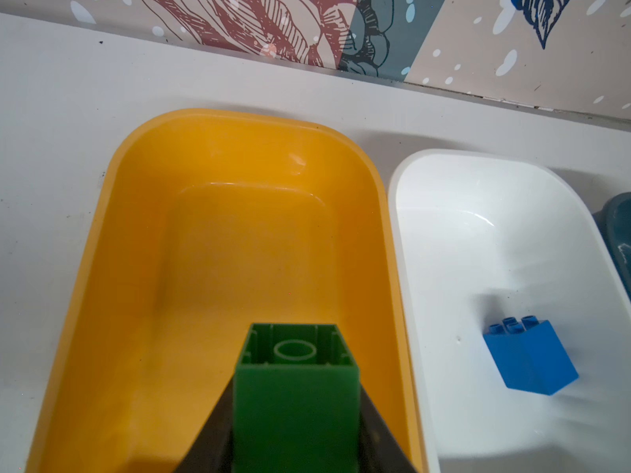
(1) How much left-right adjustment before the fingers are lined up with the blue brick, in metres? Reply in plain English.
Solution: Just about 0.167 metres to the right.
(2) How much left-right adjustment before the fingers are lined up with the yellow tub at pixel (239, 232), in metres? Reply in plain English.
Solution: Just about 0.039 metres to the left.
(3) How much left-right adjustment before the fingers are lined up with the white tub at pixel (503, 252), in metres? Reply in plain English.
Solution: Just about 0.196 metres to the right.
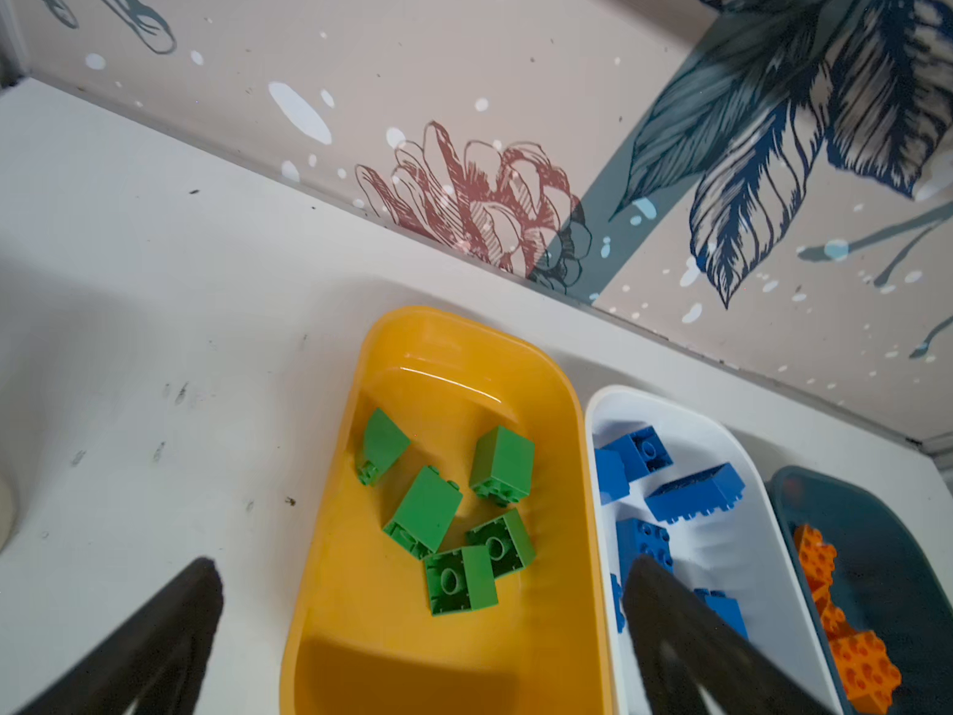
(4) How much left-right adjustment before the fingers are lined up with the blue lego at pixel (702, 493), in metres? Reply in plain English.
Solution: Just about 0.217 metres to the right.
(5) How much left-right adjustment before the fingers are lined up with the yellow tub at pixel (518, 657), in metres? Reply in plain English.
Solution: Just about 0.063 metres to the right.
